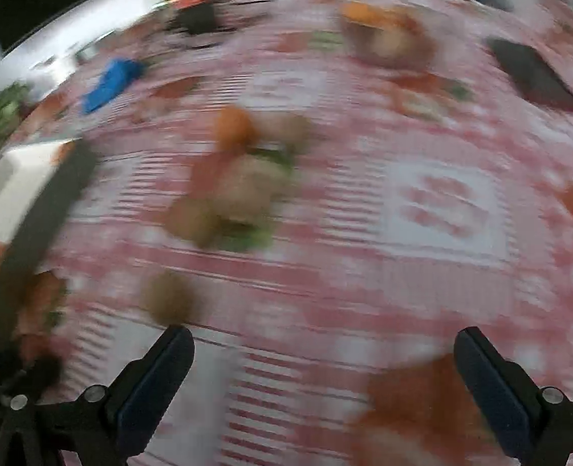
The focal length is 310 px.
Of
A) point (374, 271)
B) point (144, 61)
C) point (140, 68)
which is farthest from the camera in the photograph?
point (144, 61)

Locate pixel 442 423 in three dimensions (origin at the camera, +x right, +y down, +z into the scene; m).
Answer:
(0.059, 0.076, 0.096)

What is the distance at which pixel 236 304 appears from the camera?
14.4 centimetres

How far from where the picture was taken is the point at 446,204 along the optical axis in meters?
0.156

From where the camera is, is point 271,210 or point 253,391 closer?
point 253,391

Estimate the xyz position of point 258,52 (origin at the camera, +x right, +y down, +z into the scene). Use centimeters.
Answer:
(-3.7, -20.7, 31.7)

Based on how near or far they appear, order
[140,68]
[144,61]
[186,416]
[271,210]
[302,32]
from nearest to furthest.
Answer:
[186,416] < [271,210] < [302,32] < [140,68] < [144,61]

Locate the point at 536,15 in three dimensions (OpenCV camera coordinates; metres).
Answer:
(0.440, -0.408, 0.326)

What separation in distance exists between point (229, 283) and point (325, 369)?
0.206ft

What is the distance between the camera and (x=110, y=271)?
170mm

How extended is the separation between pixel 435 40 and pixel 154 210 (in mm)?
266

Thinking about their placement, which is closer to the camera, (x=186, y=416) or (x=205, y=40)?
(x=186, y=416)

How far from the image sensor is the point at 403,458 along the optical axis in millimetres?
91

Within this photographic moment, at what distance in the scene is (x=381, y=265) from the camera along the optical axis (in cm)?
14.2

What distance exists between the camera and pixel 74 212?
8.41 inches

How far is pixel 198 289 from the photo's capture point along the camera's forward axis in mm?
153

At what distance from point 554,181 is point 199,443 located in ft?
0.836

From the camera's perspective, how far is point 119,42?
1.451ft

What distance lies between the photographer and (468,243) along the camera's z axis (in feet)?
0.458

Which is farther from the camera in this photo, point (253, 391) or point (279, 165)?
point (279, 165)

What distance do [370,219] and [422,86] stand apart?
0.156m

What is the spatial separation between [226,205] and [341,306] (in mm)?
77

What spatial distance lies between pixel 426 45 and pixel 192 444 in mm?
324
